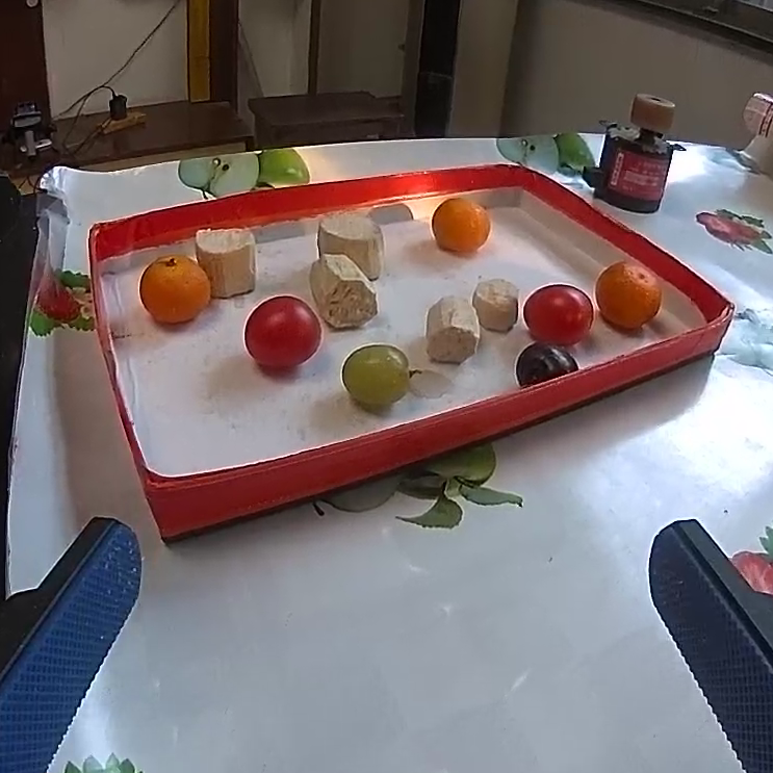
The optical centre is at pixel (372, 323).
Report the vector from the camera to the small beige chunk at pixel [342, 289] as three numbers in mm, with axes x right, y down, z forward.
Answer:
[-23, -25, 301]
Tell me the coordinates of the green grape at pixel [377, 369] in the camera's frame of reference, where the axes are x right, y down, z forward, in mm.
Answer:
[-6, 11, 257]
